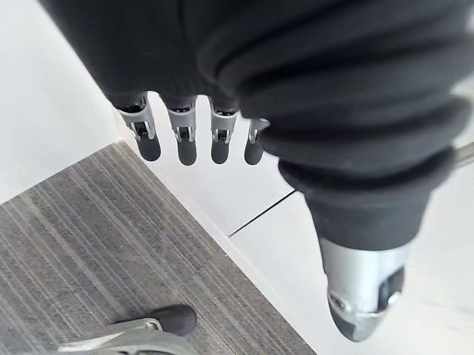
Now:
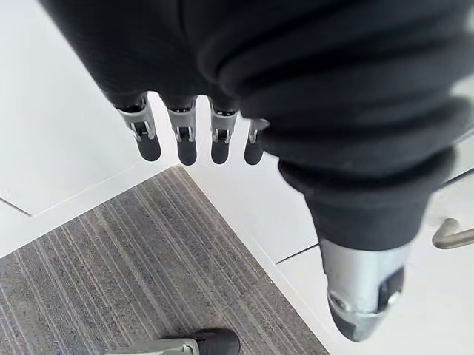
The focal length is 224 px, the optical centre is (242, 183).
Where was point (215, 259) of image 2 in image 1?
[168, 238]
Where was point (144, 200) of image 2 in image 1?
[83, 181]
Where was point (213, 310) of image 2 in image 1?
[168, 289]
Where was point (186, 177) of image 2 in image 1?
[130, 154]
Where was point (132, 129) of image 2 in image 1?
on the gripper
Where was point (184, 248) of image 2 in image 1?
[132, 231]
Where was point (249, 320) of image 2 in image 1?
[205, 294]
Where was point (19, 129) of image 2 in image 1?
out of view
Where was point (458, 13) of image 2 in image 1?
on the gripper
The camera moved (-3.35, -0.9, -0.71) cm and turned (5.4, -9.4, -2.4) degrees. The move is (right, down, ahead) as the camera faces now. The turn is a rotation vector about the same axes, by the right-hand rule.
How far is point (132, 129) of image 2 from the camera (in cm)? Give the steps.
Match in image 1: it moves with the camera, so can't triangulate
Estimated depth ~ 13.8 cm
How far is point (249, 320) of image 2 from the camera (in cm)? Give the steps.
Match in image 1: (205, 294)
Lens distortion: small
Without the rotation = (205, 294) rotated by (-5.4, 9.4, 2.4) degrees = (236, 319)
Shift in x = 236 - 249 = -13 px
Pixels from centre = 236 - 242 = -6 px
Depth = (focal length * move right - pixels from centre * move ahead) / shift = (224 * (-3.35) - (-6) * (-0.71)) / (-13) = (-750.4 - 4.26) / (-13) = -754.66 / (-13) = 58.1 cm
